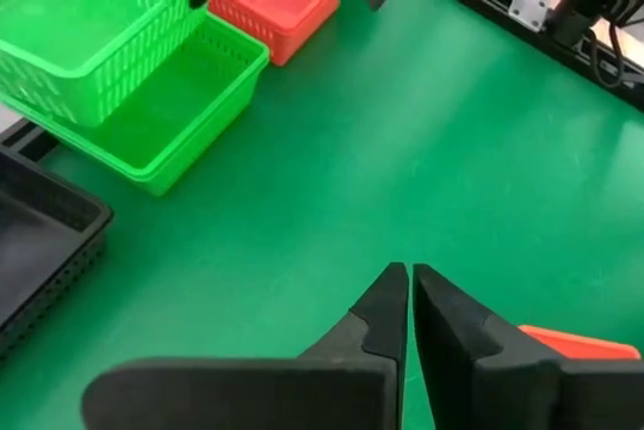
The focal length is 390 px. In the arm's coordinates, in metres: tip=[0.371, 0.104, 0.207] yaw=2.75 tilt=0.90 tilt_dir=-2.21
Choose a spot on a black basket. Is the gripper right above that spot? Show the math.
Black basket: at (36, 258)
Where the gripper would land: (304, 378)
Error right in the picture: about -0.190 m
Error up in the picture: about 0.067 m
Picture right, in the arm's axes = (cos(yaw), sin(yaw)) = (cos(2.75), sin(2.75)) = (-0.924, 0.382)
Picture up, in the arm's axes = (-sin(yaw), cos(yaw)) = (-0.382, -0.924)
Move = error right * picture right + error up * picture up = -0.190 * (-0.924, 0.382) + 0.067 * (-0.382, -0.924) = (0.150, -0.134) m
Goal = tip + move = (0.371, 0.104) + (0.150, -0.134) = (0.521, -0.030) m
Distance to move = sqrt(0.150^2 + (-0.134)^2) = 0.201 m
Lined up (within 0.02 m)? 0.201 >= 0.02, so no
